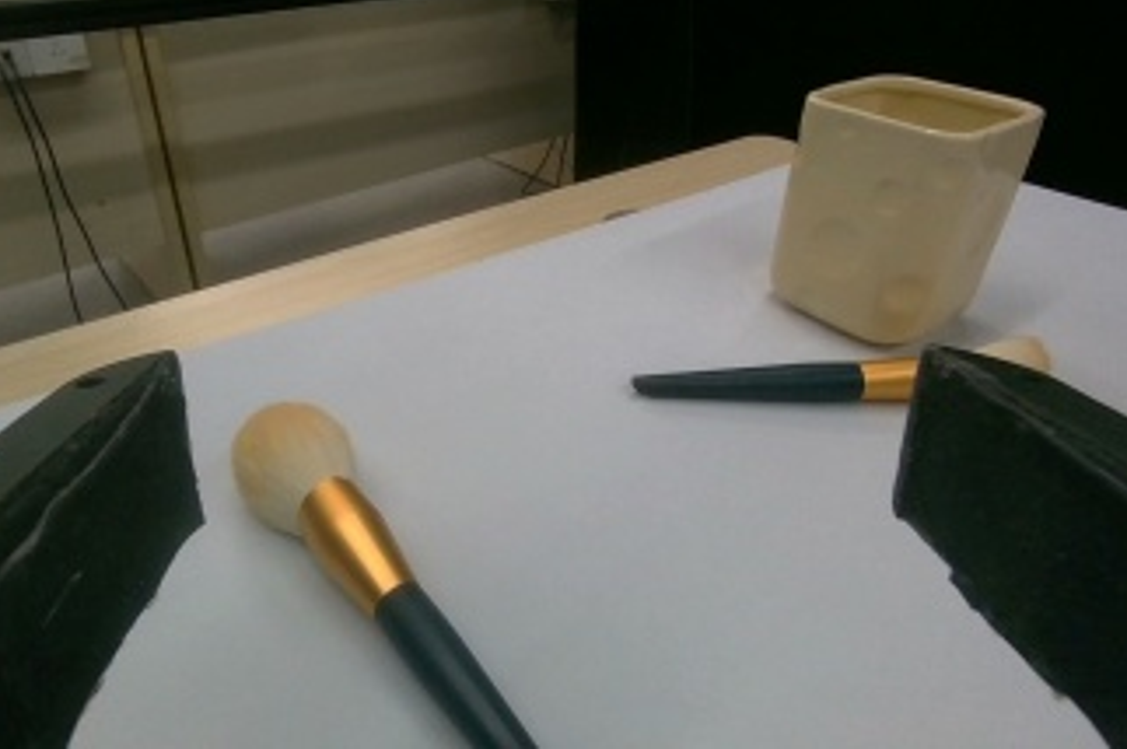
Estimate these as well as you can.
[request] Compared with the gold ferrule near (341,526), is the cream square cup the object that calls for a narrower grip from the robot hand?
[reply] No.
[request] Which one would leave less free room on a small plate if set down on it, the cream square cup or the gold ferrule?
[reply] The cream square cup.
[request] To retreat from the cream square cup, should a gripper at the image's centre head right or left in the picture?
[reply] Left.
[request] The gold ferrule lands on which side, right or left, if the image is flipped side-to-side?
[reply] Right.
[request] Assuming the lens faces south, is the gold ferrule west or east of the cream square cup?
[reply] East.
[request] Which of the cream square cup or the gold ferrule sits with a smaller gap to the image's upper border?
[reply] The cream square cup.
